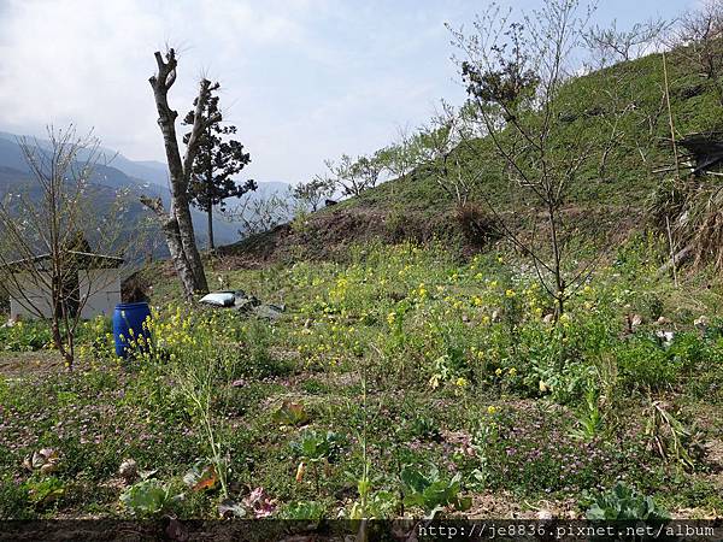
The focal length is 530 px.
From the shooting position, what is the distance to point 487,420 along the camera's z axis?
323 centimetres

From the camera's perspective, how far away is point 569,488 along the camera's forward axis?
2.55 meters

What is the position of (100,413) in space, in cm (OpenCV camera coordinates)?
(-192, 105, 388)

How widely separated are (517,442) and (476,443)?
23 cm

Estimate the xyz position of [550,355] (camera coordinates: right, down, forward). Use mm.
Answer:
(1469, 662, 4094)

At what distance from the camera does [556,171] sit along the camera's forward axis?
16.1 ft

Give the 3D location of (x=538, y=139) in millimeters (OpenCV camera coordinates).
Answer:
(1614, -1206, 4805)

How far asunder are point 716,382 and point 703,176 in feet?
22.1

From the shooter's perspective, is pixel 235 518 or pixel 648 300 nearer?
pixel 235 518

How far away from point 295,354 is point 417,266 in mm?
5811

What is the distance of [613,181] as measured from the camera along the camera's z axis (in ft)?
40.3

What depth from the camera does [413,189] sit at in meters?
16.4

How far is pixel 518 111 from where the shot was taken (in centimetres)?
496

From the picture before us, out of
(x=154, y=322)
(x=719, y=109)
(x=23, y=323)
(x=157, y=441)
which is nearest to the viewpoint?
(x=157, y=441)

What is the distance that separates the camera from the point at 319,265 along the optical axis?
44.1 ft

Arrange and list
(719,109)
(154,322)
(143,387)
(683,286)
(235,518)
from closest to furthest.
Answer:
(235,518) → (143,387) → (154,322) → (683,286) → (719,109)

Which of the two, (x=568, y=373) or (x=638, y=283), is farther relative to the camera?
(x=638, y=283)

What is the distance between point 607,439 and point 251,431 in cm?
212

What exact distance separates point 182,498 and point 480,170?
1411 centimetres

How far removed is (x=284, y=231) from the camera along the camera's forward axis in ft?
54.2

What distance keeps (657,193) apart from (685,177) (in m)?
0.63

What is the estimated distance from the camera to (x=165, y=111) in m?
10.1
